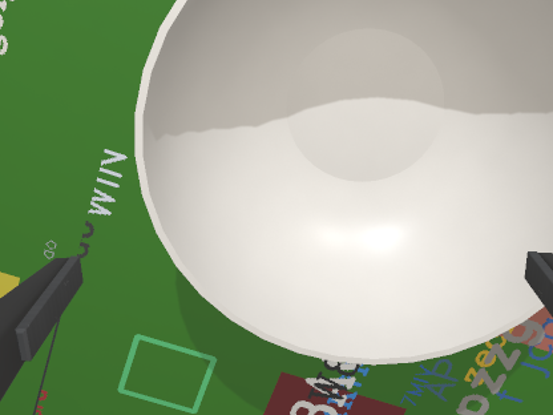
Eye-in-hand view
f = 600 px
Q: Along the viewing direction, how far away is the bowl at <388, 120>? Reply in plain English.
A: Approximately 0.290m.
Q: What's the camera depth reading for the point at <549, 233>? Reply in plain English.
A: Roughly 0.260m.
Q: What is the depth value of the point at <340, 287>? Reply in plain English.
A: 0.291m or so.
